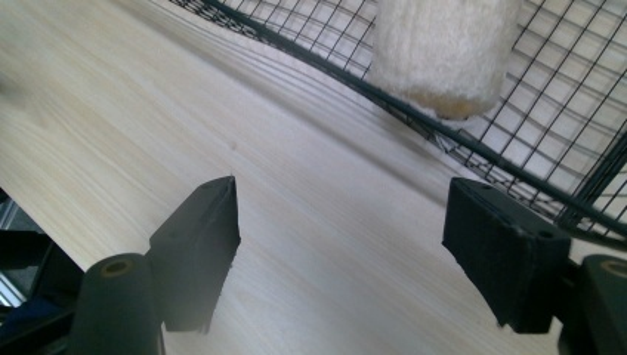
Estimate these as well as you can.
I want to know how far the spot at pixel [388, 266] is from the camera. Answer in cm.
19 cm.
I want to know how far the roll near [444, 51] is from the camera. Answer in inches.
5 in.
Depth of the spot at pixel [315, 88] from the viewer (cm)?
21 cm.
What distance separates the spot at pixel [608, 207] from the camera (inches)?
6 in.
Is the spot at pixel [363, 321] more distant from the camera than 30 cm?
No.
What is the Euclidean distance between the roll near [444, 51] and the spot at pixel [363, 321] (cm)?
15 cm.
